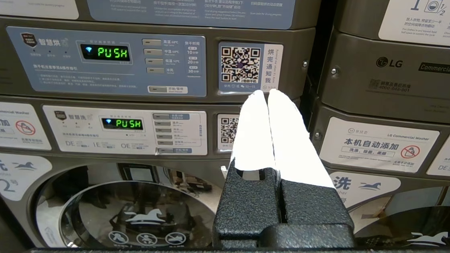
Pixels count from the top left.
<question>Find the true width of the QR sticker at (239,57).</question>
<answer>6.2cm</answer>
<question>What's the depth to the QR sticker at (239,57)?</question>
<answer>40.7cm</answer>
